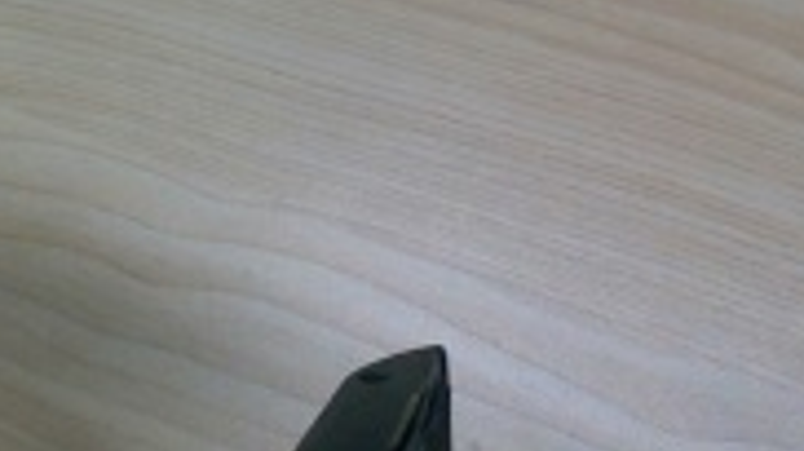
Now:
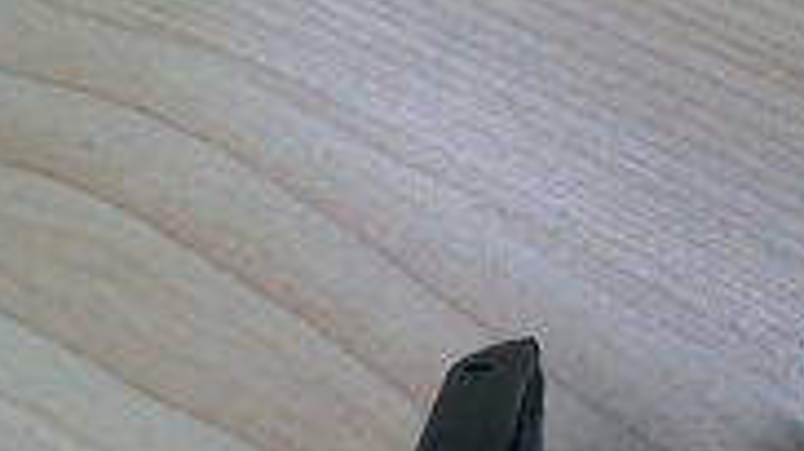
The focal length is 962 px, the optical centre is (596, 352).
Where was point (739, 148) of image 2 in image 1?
[623, 232]
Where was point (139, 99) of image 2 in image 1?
[275, 244]
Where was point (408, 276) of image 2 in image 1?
[442, 320]
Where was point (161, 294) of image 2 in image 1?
[300, 346]
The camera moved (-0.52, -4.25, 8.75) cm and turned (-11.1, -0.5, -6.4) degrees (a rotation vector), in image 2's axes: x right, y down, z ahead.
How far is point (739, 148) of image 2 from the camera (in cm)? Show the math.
Match in image 1: (623, 232)
Lens distortion: small
With the camera's turn undone = (623, 232) rotated by (11.1, 0.5, 6.4) degrees = (657, 40)
Shift in y = 40 - 148 = -108 px
Pixels from centre = 40 - 352 = -312 px
Depth = (focal length × move down - pixels from centre × move ahead) / shift = (962 × (-4.25) - (-312) × 8.75) / (-108) = (-4088.5 - (-2730)) / (-108) = -1358.5 / (-108) = 12.6 cm
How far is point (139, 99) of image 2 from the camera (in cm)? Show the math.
Match in image 1: (275, 244)
Lens distortion: small
With the camera's turn undone = (275, 244) rotated by (11.1, 0.5, 6.4) degrees = (295, 13)
Shift in x = 295 - 139 = 156 px
Pixels from centre = 295 - 596 = -301 px
Depth = (focal length × move right - pixels from centre × move ahead) / shift = (962 × (-0.52) - (-301) × 8.75) / 156 = (-500.24 - (-2633.75)) / 156 = 2133.51 / 156 = 13.7 cm
